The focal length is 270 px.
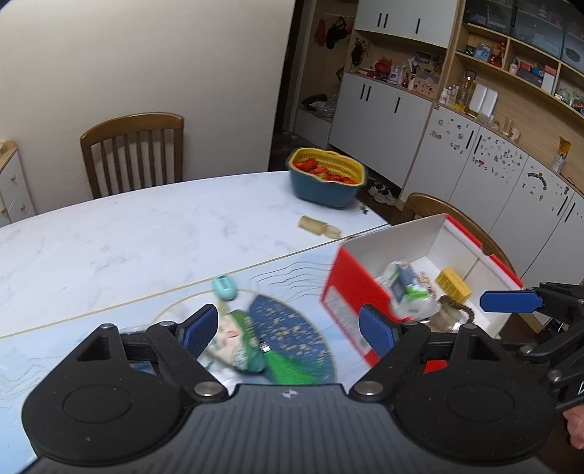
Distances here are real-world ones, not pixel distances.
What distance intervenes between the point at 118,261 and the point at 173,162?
868 mm

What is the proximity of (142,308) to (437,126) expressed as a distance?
2.146 metres

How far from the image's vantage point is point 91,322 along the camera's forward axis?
291mm

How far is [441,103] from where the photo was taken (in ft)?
5.384

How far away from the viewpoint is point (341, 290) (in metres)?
0.343

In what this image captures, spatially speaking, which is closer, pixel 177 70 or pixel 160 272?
pixel 160 272

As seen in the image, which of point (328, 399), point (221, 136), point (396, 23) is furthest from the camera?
point (396, 23)

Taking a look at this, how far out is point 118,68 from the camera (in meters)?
0.770

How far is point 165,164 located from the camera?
109.4 centimetres

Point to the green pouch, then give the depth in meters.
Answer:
[252, 341], 0.292 meters

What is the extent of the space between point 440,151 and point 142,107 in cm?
195.0

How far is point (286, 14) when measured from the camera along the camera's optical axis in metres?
0.978

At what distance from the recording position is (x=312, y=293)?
1.340 feet

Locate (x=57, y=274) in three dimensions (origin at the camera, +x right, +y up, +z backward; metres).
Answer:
(-0.383, -0.053, -0.328)

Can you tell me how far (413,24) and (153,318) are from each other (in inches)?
97.52

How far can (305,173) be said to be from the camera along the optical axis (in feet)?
1.771

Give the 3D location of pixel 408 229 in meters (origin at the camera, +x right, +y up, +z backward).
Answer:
(0.192, 0.022, -0.413)
